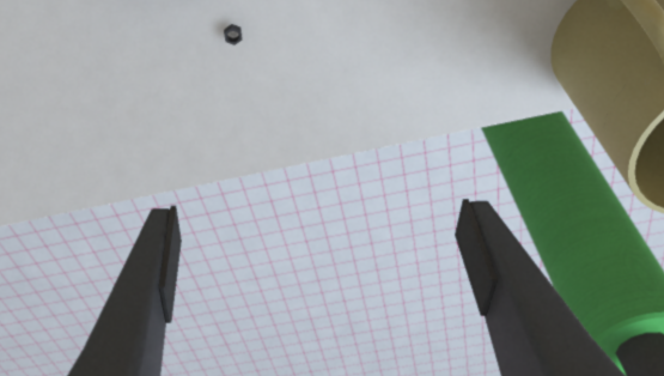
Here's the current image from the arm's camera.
(1) ok so the nut located at (232, 40) and the mug located at (645, 85), which one is further away from the camera in this shot
A. the nut
B. the mug
Solution: A
(2) Ranking the spot at (323, 95) and the spot at (5, 271) by distance from the camera, which comes out farther?
A. the spot at (5, 271)
B. the spot at (323, 95)
Solution: A
(3) Along the viewing direction, how far away is the spot at (147, 169)?
A. 1.240 metres
B. 0.866 metres
C. 0.423 metres
D. 0.605 metres
Solution: C
(4) How far does the camera sit from the spot at (166, 133)?
A. 0.215 metres
B. 0.405 metres
C. 0.761 metres
D. 1.432 metres
Solution: B
(5) i need the depth for the spot at (40, 46)
A. 0.355 metres
B. 0.114 metres
C. 0.166 metres
D. 0.243 metres
Solution: A
